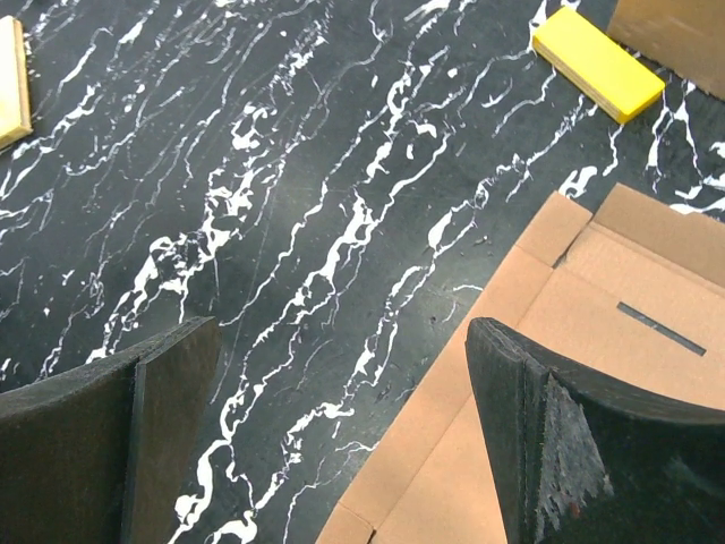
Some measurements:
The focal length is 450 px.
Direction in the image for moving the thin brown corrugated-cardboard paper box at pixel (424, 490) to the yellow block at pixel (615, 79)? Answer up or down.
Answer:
Up.
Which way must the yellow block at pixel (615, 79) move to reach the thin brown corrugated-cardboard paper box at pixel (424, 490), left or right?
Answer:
Left.
